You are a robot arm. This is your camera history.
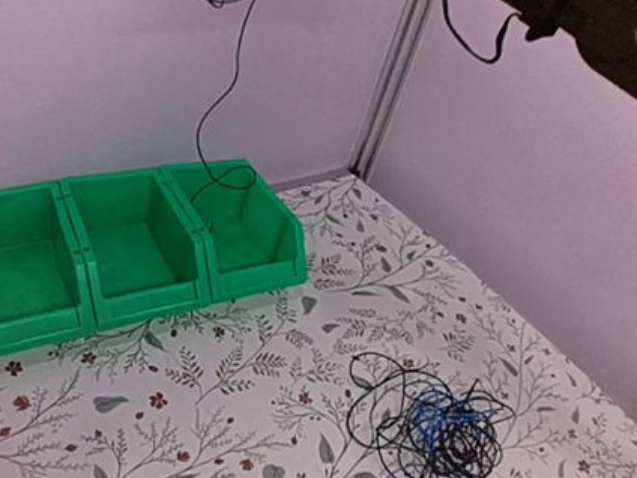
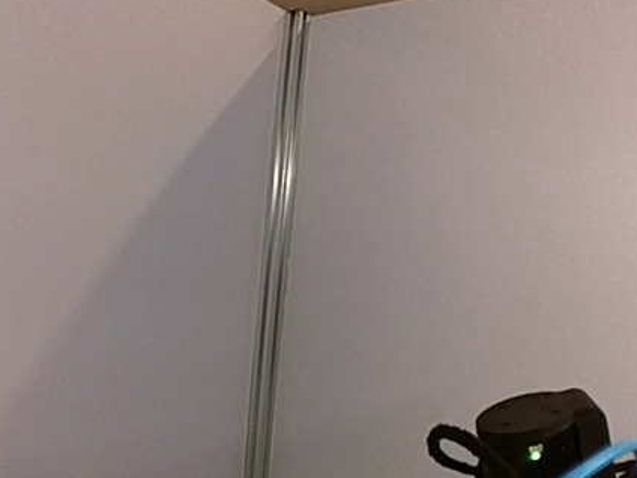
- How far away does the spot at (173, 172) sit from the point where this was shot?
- 0.652 m
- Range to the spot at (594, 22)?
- 0.544 m
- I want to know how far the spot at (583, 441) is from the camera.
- 0.225 m
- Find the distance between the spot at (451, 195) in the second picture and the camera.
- 0.656 m
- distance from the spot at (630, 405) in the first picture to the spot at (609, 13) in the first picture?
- 0.607 m
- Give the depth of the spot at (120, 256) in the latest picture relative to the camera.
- 0.600 m
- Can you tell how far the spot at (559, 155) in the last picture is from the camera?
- 0.573 m
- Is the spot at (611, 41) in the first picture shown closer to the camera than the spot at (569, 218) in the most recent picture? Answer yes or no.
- Yes
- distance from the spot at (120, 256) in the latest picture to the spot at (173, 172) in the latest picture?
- 0.132 m
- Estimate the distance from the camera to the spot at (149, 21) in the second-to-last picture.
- 0.487 m
